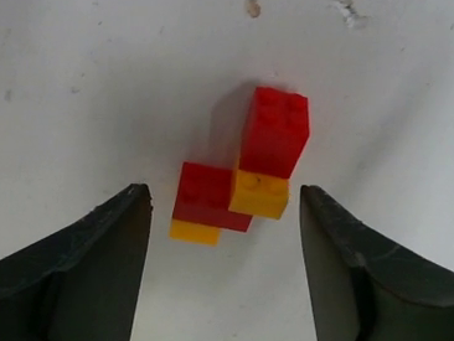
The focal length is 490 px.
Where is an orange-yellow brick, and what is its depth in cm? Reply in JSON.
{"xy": [257, 194], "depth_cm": 14.1}
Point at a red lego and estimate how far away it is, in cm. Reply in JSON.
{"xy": [205, 185], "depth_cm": 15.5}
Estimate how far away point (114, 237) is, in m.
0.109
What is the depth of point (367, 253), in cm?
8.9
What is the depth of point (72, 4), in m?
0.133
